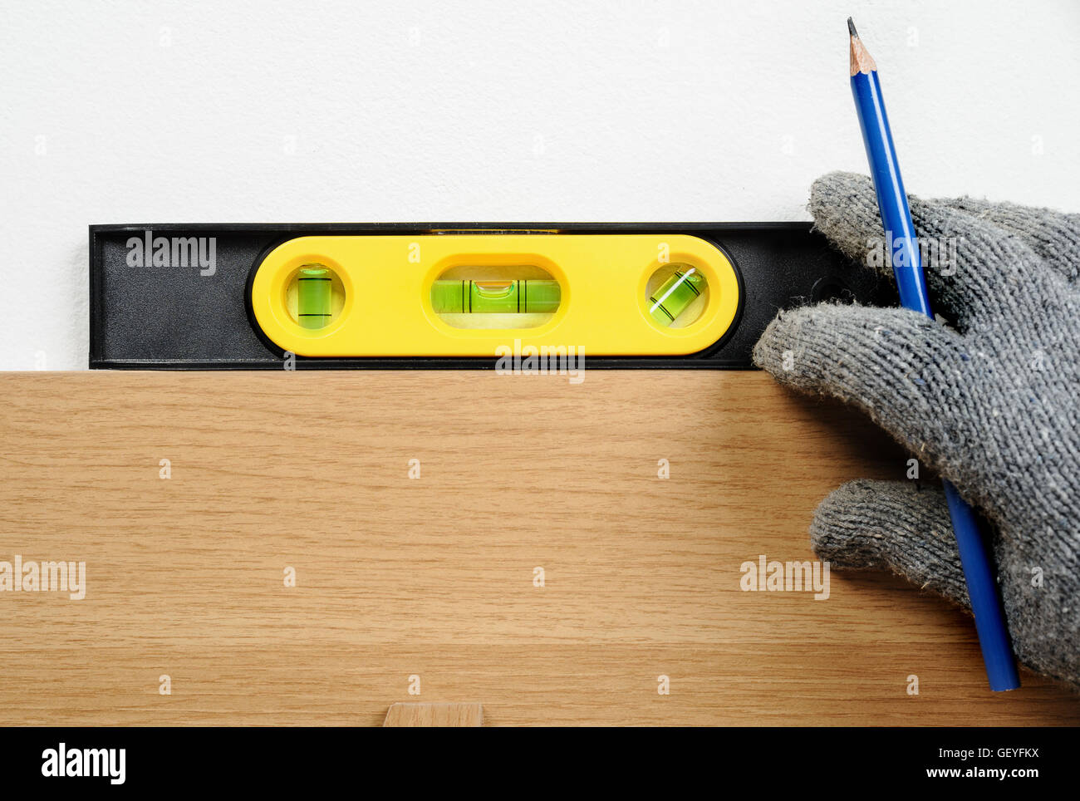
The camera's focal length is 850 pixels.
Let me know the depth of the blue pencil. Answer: 21.4 centimetres
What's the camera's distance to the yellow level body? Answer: 24.1 centimetres
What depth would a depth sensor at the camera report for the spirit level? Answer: 25.0 centimetres
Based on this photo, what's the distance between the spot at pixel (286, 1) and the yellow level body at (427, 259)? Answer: 9.8 centimetres
